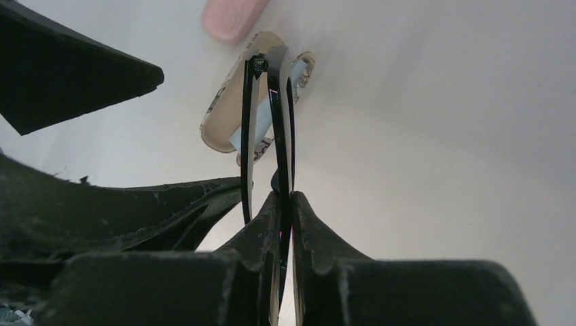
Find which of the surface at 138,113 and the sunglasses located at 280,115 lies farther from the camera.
the surface at 138,113
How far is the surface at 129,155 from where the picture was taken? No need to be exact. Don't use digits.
four hundred seventeen millimetres
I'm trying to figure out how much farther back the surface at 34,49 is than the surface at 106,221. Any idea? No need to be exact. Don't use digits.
fifty-three millimetres
